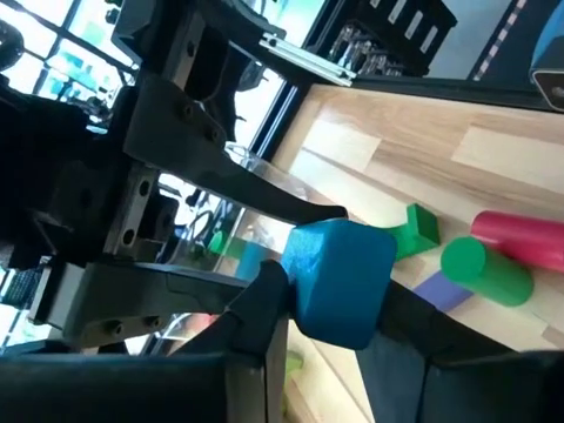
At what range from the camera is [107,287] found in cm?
12.4

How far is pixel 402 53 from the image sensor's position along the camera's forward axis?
63.4 centimetres

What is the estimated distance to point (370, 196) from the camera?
1.314 feet

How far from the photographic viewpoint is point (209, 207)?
0.66 metres

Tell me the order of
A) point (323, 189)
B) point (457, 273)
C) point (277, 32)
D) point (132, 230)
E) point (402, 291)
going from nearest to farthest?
point (402, 291) < point (132, 230) < point (457, 273) < point (323, 189) < point (277, 32)

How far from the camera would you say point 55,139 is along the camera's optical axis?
0.13 metres

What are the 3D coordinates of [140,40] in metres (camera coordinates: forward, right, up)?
(0.138, -0.051, 0.062)

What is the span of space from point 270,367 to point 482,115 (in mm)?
332

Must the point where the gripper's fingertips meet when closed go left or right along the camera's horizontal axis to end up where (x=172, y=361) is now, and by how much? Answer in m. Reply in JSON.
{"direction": "left", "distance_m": 0.020}

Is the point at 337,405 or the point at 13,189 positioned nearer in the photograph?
the point at 13,189

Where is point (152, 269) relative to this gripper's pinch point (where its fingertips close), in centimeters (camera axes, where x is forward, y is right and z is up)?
(2.3, -5.5, 0.0)

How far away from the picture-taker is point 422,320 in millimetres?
69

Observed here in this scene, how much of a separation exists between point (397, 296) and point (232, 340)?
3.7 centimetres

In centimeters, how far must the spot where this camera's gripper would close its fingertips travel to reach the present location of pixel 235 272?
40.5

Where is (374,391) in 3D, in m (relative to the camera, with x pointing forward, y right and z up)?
(0.081, 0.020, -0.039)

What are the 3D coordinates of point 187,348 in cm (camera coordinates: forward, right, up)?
(6.0, -1.5, -2.2)

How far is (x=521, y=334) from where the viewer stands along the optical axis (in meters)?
0.24

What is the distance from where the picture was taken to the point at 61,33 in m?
2.52

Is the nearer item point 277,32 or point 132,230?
point 132,230

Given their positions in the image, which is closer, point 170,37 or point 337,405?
point 170,37

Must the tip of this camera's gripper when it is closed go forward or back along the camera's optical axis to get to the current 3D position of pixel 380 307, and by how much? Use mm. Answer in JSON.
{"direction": "back", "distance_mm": 34}

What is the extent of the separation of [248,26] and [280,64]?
0.227 feet

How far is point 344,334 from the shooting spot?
0.07m

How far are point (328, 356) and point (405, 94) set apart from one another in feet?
0.94

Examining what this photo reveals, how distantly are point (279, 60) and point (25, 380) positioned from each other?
588 mm

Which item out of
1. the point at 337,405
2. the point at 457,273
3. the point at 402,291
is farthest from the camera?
the point at 337,405
